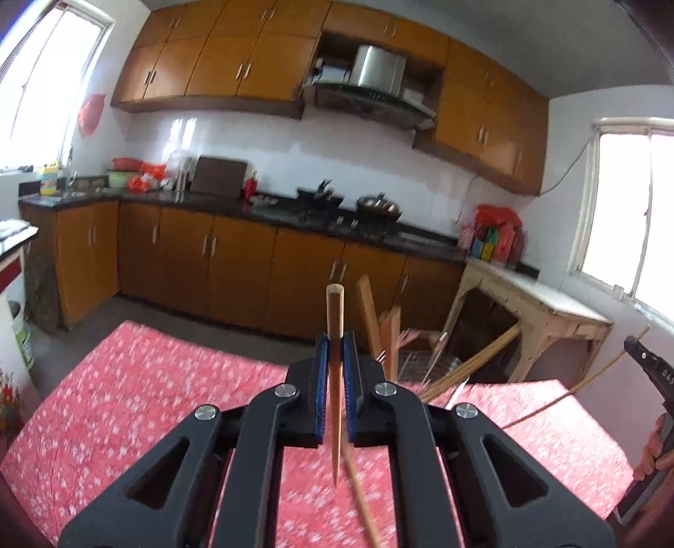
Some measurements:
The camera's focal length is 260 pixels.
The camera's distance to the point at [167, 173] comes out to 5.3 feet.
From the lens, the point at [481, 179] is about 6.3 feet away.
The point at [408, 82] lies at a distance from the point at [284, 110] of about 3.4 feet.
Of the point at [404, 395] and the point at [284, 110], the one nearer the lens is the point at [404, 395].
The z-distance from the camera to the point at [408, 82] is 5.4 feet.
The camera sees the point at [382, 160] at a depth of 6.1 feet.
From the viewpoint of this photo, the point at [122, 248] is 4.3 feet away.
